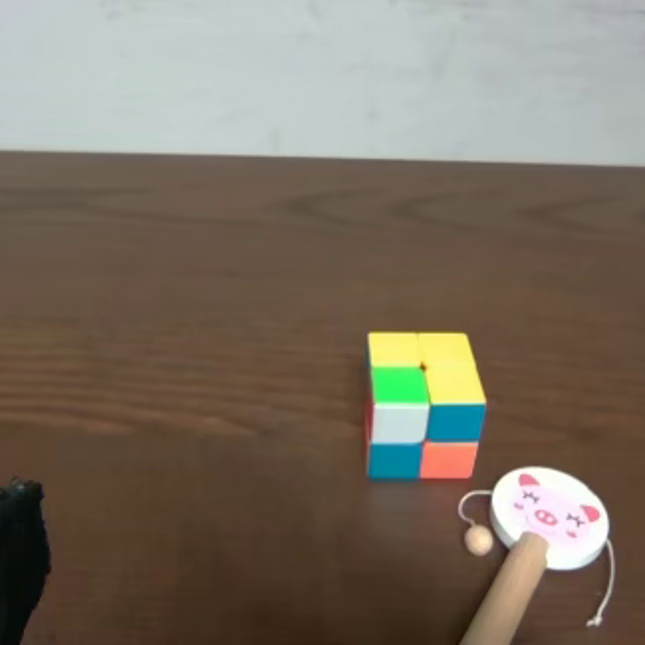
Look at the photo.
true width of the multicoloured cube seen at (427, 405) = 51 millimeters
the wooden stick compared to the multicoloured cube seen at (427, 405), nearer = The wooden stick
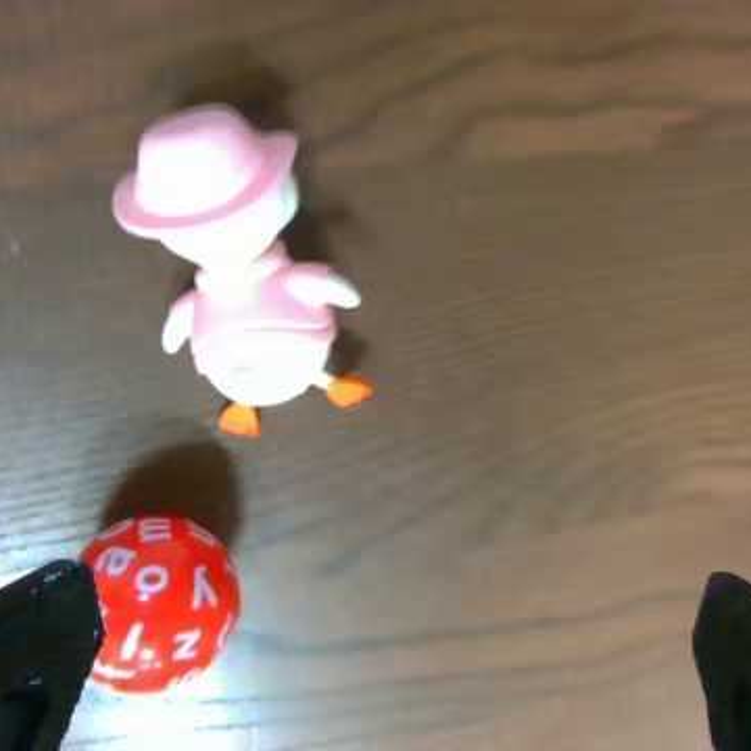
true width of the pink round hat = 37 millimeters
